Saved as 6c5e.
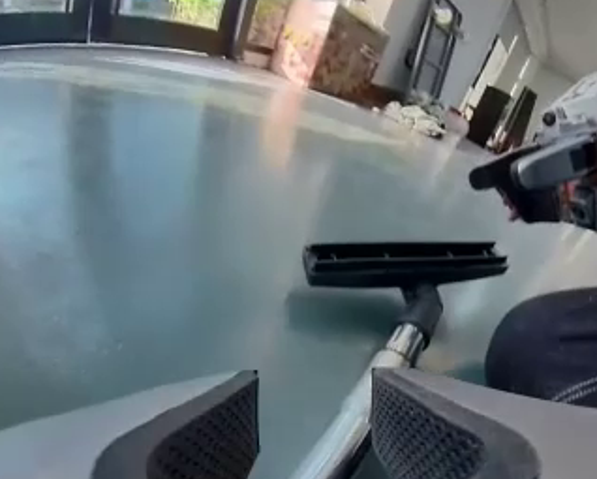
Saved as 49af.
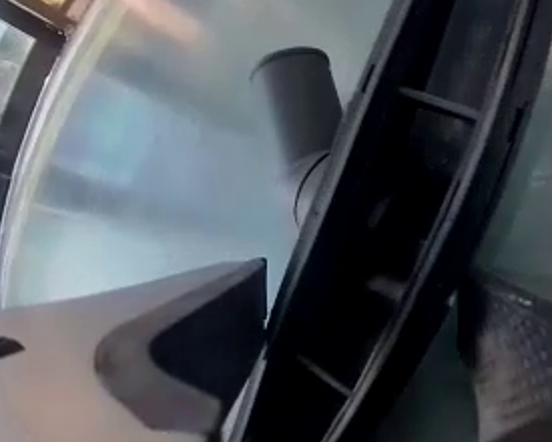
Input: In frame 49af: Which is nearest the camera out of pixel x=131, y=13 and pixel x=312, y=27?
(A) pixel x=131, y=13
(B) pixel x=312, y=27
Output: (B)
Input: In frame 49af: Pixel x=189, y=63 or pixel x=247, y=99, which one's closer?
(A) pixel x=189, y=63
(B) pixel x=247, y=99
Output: (B)
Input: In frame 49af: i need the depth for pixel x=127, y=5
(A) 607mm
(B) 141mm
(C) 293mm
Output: (A)
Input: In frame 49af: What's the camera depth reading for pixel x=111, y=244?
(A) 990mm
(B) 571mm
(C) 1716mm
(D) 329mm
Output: (D)
